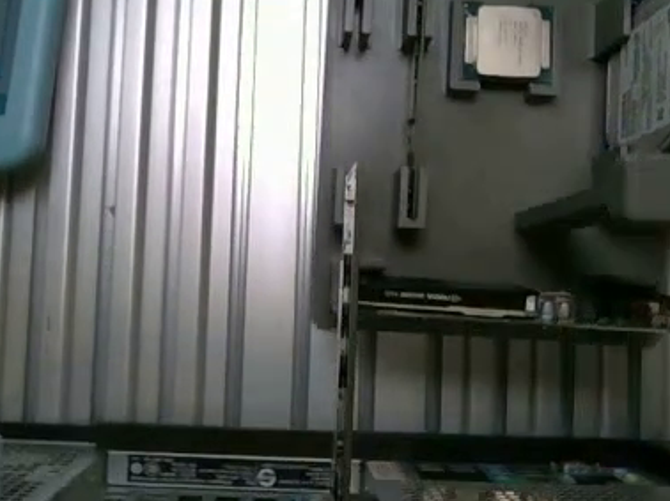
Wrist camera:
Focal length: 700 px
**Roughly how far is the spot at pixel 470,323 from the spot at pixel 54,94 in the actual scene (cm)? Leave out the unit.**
28.8

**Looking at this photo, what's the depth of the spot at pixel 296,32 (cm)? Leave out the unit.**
43.0

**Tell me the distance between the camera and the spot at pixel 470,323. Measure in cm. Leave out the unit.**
42.2

